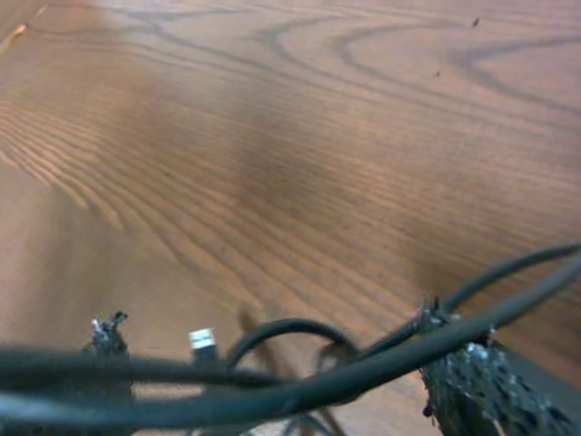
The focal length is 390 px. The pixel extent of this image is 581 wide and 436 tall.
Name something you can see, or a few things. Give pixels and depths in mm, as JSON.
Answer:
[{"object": "small silver-tipped plug", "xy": [201, 342], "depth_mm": 271}]

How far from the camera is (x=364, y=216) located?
0.279 m

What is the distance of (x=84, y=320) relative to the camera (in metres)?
0.311

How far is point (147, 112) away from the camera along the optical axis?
16.36 inches

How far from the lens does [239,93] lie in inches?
15.05

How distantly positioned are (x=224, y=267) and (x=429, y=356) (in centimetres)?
22.2

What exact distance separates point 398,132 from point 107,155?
0.294 m

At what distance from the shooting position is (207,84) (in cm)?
40.5

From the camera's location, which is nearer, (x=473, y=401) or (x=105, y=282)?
(x=473, y=401)

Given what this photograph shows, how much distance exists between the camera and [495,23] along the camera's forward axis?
324 mm

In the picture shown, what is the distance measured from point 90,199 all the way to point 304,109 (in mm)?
228

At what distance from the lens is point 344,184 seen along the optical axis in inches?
11.66

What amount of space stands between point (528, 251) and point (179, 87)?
35.3 cm

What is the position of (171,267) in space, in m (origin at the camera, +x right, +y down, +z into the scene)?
(-0.096, 0.039, 0.309)

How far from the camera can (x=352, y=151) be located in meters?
0.308

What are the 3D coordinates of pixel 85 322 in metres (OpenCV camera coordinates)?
(-0.168, 0.086, 0.309)

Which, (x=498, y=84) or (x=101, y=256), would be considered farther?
(x=101, y=256)

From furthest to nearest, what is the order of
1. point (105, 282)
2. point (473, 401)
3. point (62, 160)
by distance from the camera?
point (62, 160)
point (105, 282)
point (473, 401)
